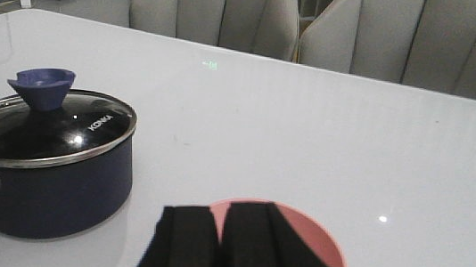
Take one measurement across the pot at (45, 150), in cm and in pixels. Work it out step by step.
Physical size ≈ 16.7 cm
Edges: (12, 234), (68, 70)
Apparent size = √((68 − 12)² + (234 − 70)²) = 173 px
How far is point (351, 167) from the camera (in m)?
0.57
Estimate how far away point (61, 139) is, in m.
0.40
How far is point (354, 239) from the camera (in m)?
0.45
